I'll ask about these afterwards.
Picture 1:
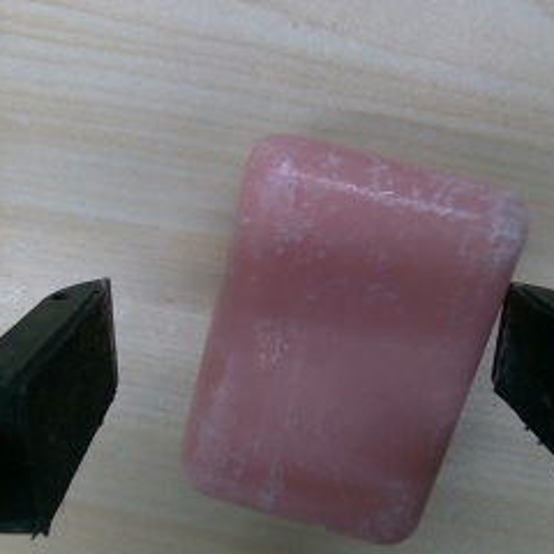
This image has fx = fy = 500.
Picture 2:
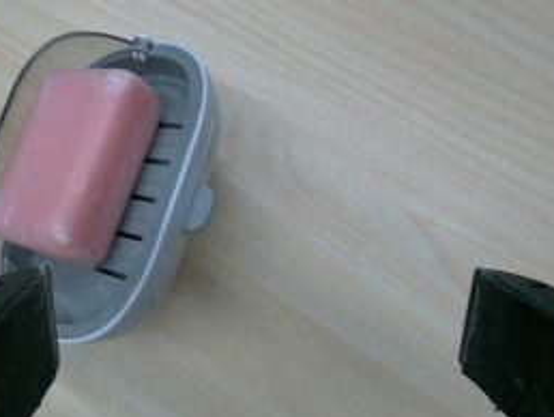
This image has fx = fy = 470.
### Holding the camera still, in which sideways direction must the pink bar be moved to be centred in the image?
right

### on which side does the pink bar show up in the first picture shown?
right

